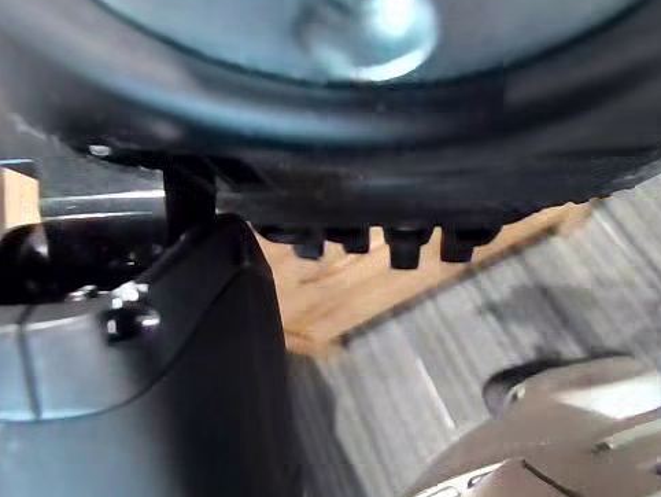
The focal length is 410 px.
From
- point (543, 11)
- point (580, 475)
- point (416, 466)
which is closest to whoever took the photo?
point (543, 11)

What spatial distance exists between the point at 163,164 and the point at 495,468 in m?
0.155

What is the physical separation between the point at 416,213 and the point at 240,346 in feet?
0.122

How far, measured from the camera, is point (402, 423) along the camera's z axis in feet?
2.016

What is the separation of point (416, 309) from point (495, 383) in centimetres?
15.5

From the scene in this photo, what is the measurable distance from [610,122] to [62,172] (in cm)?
7.2

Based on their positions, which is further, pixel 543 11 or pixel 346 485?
pixel 346 485

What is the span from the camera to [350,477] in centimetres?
61.9

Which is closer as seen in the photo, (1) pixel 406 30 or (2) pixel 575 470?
(1) pixel 406 30

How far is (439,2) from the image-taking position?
44mm

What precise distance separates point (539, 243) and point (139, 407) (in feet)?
2.132

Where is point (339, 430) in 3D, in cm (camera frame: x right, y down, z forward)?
(1.4, 28.8, 64.0)

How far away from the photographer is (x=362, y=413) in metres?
0.636

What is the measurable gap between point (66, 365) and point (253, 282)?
0.027m

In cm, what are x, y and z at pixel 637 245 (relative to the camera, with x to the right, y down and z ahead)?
(42.1, -0.4, 56.6)

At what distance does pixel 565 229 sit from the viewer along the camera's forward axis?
0.600 meters

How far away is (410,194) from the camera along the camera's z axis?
0.215 feet

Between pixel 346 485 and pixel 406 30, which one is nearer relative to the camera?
pixel 406 30

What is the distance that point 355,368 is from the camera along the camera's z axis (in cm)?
65.5

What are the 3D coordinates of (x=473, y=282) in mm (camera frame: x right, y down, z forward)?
(218, 52, 626)

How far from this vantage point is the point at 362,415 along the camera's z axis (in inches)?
25.01

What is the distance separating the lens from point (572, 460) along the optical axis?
0.134 metres

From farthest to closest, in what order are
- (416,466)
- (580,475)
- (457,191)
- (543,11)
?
(416,466) > (580,475) > (457,191) > (543,11)
